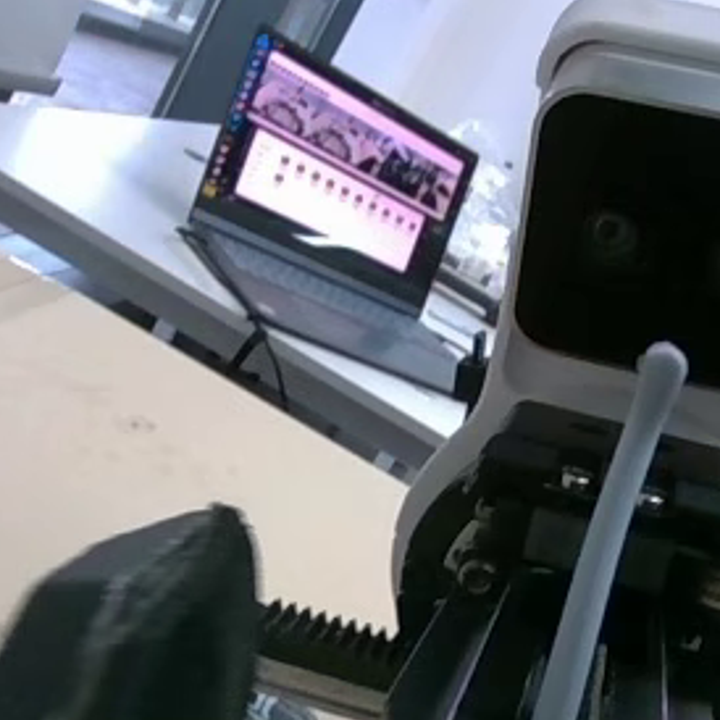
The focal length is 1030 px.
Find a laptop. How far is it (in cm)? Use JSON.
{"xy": [329, 198], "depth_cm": 121.2}
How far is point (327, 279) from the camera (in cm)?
124.0
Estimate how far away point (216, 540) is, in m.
0.088
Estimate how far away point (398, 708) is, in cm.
10.6
